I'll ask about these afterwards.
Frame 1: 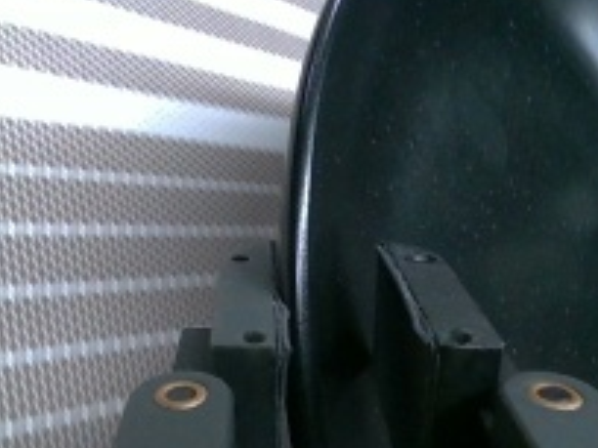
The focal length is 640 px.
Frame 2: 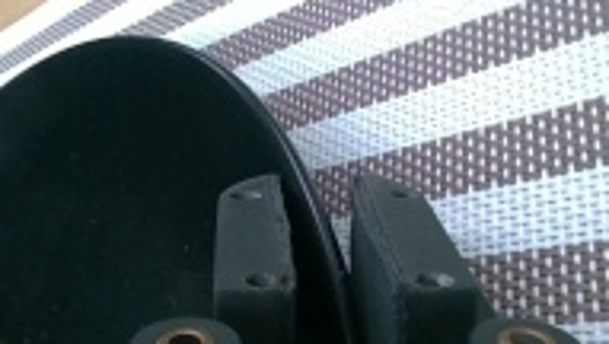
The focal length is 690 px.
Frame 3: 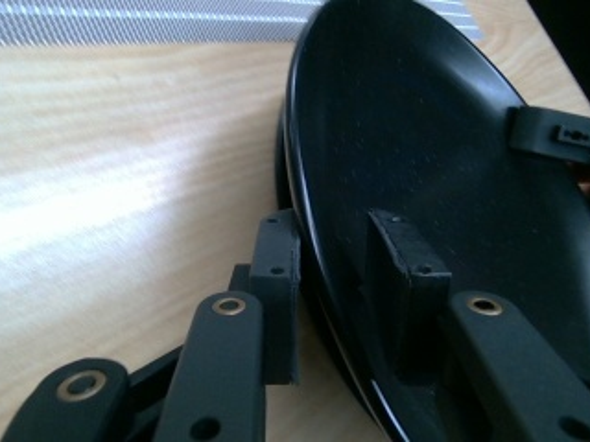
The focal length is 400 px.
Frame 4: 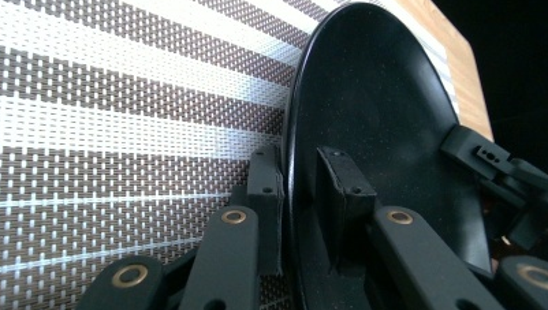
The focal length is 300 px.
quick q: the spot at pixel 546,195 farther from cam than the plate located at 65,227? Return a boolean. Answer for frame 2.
false
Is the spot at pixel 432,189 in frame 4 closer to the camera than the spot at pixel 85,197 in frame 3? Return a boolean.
false
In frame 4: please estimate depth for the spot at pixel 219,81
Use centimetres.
10 cm
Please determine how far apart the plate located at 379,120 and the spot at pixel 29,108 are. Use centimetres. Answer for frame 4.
16 cm
